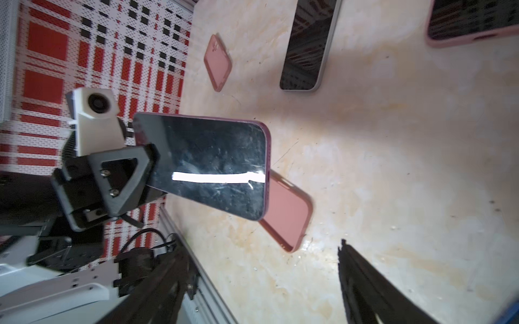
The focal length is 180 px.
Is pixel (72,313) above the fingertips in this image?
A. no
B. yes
A. no

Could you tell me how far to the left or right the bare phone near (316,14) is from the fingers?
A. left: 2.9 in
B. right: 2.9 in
B. right: 2.9 in

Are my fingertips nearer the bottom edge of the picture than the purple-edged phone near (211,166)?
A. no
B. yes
B. yes

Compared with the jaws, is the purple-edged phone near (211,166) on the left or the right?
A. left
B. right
A. left

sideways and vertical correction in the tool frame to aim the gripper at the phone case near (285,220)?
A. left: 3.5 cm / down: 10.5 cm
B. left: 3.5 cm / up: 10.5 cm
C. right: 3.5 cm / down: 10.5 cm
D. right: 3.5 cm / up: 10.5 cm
C. right: 3.5 cm / down: 10.5 cm

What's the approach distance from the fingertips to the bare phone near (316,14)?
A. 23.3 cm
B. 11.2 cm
A. 23.3 cm

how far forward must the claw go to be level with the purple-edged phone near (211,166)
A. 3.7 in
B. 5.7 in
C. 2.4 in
C. 2.4 in

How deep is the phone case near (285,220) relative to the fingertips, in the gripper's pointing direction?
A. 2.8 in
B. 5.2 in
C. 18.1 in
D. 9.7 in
B. 5.2 in

